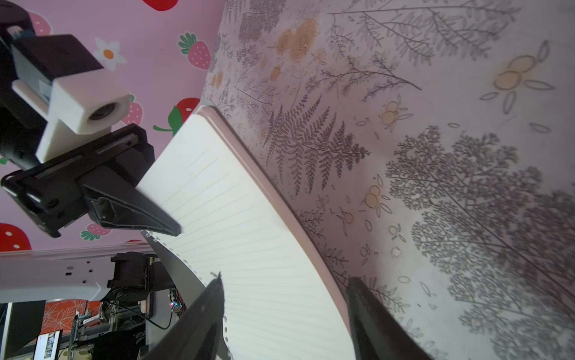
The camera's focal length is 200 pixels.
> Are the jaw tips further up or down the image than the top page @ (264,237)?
The jaw tips are further down in the image.
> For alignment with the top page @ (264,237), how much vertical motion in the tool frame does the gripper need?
Shift 0.2 centimeters up to line up.
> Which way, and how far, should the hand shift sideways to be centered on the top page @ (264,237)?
Roughly 1.2 centimeters left.
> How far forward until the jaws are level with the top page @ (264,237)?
About 3.1 centimeters along the axis.
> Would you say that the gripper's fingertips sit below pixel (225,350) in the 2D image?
No.
